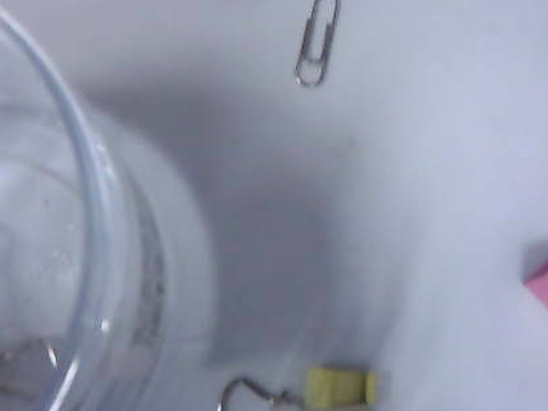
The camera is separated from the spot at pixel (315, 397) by 14.0 cm.
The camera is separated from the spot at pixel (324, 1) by 17.2 cm.
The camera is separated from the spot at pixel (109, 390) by 14.3 cm.
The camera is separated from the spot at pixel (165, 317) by 14.8 cm.
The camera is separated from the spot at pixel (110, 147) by 15.8 cm.
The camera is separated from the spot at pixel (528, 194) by 16.0 cm.
